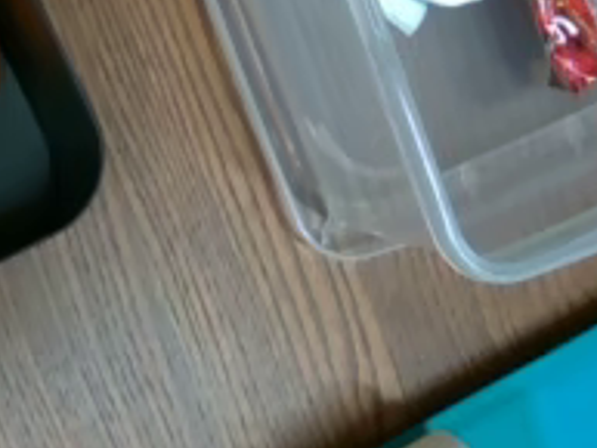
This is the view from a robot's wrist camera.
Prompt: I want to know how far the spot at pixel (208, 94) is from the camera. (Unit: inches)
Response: The camera sees the spot at pixel (208, 94) at a depth of 13.6 inches.

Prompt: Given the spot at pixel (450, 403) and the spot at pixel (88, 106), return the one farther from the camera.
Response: Of the spot at pixel (450, 403) and the spot at pixel (88, 106), the one with the larger depth is the spot at pixel (450, 403).

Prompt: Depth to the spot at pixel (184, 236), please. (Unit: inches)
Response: Relative to the camera, the spot at pixel (184, 236) sits at a depth of 13.6 inches.

